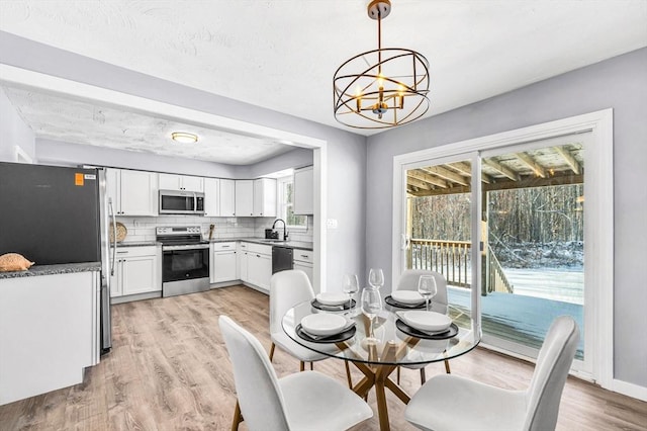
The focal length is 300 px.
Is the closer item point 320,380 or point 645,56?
point 320,380

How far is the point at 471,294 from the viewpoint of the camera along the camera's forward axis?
3078 mm

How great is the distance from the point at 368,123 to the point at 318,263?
5.97ft

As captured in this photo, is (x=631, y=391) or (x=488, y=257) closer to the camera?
(x=631, y=391)

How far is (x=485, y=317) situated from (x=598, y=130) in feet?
6.20

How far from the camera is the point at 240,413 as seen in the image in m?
1.62

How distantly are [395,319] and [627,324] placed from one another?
5.98 feet

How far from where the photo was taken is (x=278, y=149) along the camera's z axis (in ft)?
16.2

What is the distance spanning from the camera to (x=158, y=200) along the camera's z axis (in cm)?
513

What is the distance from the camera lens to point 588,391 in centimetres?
224

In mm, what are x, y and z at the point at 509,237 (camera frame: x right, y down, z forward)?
(1806, 212, 2918)

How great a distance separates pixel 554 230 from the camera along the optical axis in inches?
104

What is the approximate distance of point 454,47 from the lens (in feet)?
6.87

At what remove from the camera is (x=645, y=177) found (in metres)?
2.11

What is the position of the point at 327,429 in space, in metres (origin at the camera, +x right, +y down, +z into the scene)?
(0.01, 0.86, 1.20)

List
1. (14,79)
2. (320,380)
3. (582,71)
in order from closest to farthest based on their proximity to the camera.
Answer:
(320,380), (14,79), (582,71)

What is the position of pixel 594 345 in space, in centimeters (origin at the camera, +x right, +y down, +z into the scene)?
(209, 100, 231)

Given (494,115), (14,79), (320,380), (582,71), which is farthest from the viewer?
(494,115)

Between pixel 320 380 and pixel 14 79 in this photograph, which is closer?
pixel 320 380

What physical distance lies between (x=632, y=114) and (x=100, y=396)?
437cm

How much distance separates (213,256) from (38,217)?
3163 mm

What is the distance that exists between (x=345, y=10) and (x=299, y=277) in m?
1.89

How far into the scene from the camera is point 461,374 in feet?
8.12
